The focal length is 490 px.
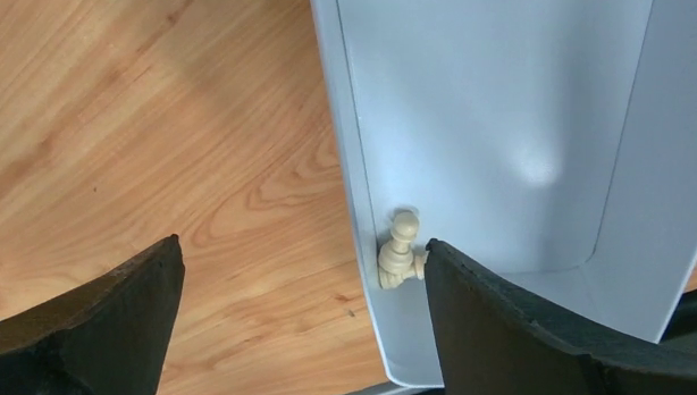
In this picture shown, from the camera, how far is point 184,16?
0.558ft

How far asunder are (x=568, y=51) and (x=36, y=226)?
0.259 m

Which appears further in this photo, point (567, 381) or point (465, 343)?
point (465, 343)

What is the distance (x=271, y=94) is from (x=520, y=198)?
4.53 inches

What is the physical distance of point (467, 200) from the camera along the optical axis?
220 mm

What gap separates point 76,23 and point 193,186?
84 mm

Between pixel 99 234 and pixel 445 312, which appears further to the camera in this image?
pixel 99 234

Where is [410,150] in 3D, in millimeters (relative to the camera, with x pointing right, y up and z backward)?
(25, 19, -204)

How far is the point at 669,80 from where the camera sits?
0.158 metres

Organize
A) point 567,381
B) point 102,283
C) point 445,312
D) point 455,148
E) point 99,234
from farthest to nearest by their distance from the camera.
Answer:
point 99,234
point 455,148
point 445,312
point 102,283
point 567,381

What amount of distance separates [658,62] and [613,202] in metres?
0.067

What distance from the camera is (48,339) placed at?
7.0cm

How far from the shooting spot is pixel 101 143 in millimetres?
209

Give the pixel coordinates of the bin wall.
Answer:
(352,140)

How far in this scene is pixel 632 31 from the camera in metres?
0.169

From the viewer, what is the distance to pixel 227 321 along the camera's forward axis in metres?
0.294

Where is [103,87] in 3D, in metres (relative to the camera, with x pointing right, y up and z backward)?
(-0.099, 0.044, -0.190)

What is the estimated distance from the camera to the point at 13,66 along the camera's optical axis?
0.185 meters
